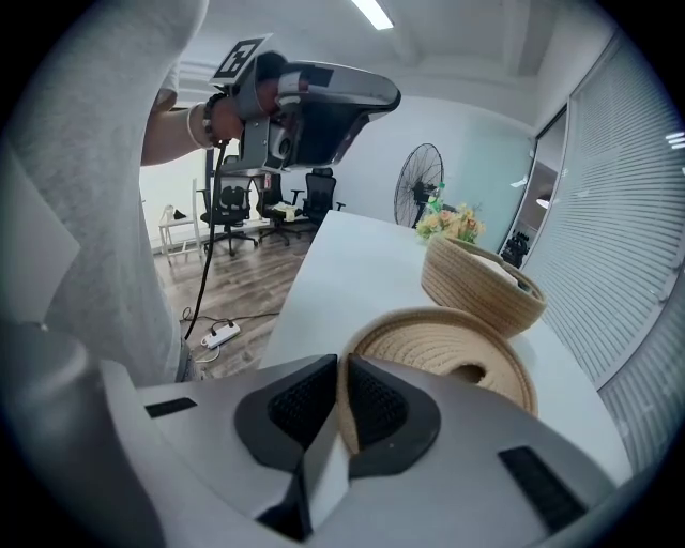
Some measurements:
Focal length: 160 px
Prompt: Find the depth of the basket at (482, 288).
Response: The basket at (482, 288) sits about 17 centimetres away.

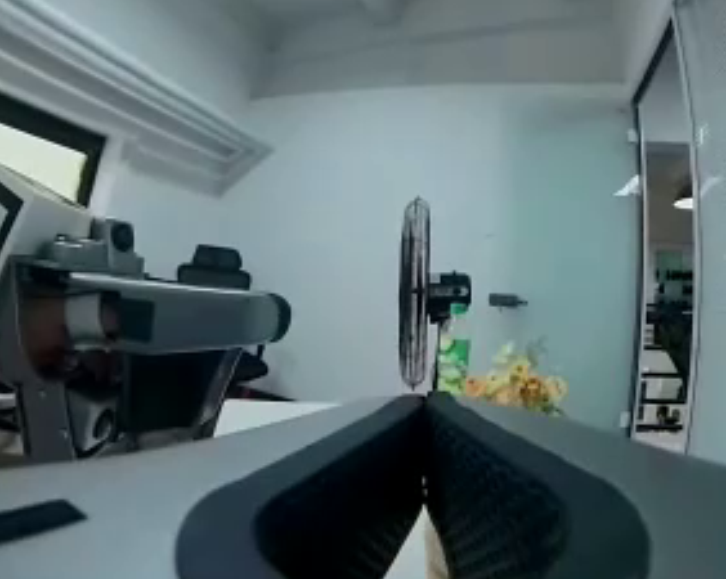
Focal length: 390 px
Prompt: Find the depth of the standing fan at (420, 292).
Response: The standing fan at (420, 292) sits about 155 centimetres away.

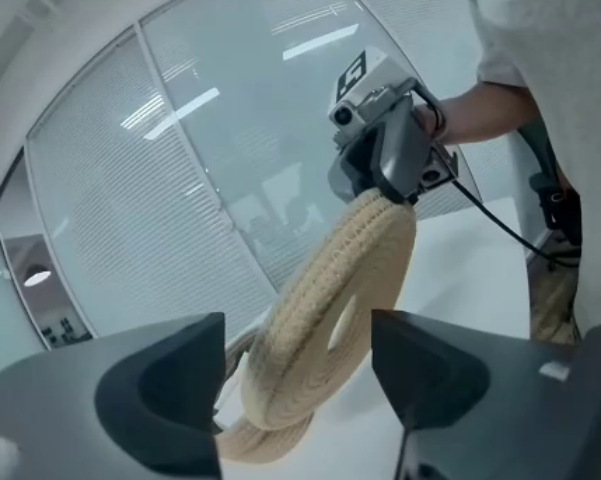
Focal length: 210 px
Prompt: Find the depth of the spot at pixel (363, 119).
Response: The spot at pixel (363, 119) sits about 17 centimetres away.

